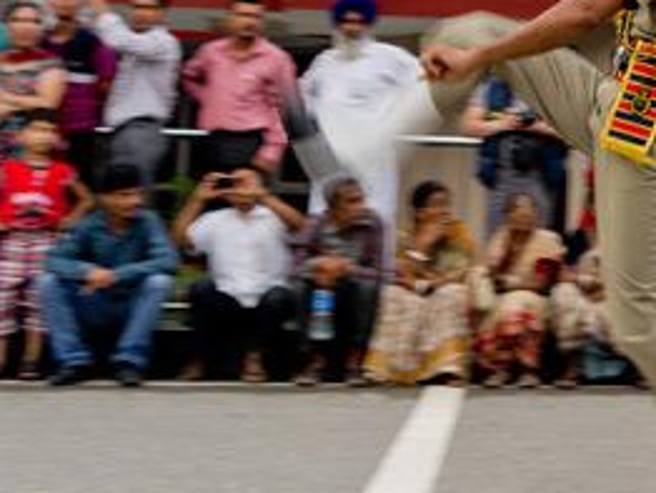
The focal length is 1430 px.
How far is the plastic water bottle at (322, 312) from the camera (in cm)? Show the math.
Edge pixels: (323, 288), (320, 342)
Actual size ≈ 28.0 cm
Apparent size = √((323 − 320)² + (342 − 288)²) = 54 px
Depth = focal length × actual size / apparent size = 1430 × 28.0 / 54 = 741.5 cm
